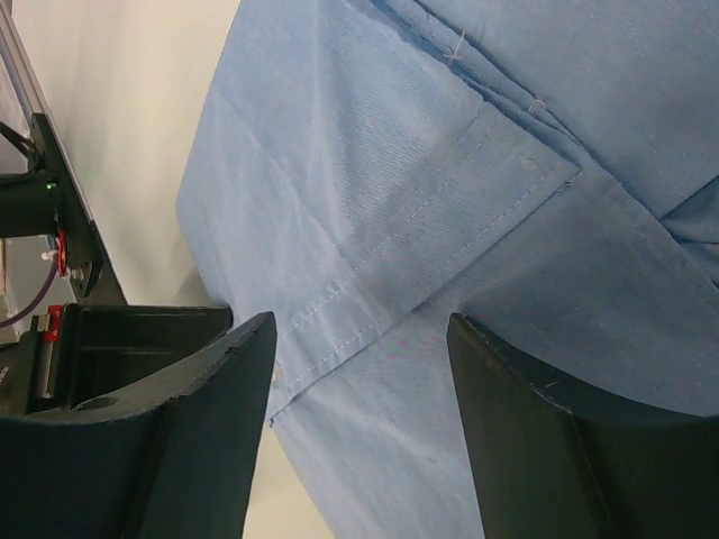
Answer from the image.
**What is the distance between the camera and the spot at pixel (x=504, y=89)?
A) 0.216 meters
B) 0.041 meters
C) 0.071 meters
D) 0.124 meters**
D

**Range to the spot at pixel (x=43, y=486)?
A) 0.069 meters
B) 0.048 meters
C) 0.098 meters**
B

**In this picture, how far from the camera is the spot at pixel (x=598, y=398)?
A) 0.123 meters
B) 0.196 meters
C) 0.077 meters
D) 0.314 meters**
C

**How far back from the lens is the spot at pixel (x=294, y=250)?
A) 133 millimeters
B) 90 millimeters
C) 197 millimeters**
C

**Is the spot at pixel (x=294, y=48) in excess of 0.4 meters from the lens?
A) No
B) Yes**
A

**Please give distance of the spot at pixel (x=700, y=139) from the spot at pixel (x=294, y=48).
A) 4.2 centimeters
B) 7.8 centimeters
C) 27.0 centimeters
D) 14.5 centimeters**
D

